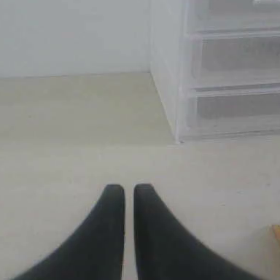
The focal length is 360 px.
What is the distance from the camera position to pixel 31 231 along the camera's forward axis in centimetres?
36.4

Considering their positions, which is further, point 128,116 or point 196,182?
point 128,116

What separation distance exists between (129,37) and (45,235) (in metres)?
0.405

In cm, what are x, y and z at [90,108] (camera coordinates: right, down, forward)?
(-8.0, -5.1, 57.6)

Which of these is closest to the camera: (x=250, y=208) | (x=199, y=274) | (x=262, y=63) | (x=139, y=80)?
(x=199, y=274)

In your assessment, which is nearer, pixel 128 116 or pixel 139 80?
pixel 128 116

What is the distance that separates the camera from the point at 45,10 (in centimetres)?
60.3

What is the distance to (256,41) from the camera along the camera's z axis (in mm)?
428

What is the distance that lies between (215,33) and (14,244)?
314mm

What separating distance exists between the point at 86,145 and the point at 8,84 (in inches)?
10.29

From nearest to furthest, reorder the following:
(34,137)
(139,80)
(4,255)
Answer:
(4,255)
(34,137)
(139,80)

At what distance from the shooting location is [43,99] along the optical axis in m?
0.602

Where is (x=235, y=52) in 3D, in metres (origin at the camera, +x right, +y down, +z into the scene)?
(0.116, -0.107, 0.436)

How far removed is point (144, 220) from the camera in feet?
0.299

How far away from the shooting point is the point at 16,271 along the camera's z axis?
32.6cm

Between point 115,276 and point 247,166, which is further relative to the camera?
point 247,166

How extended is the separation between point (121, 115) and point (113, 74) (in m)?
0.160

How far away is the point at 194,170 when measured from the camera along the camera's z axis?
444mm

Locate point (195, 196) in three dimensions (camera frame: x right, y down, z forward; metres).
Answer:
(0.062, 0.063, 0.405)

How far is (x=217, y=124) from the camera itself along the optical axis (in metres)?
0.492

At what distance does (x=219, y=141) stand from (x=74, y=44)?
32.3 cm

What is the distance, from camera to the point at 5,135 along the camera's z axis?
1.672ft

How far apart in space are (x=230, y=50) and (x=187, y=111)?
9.4cm
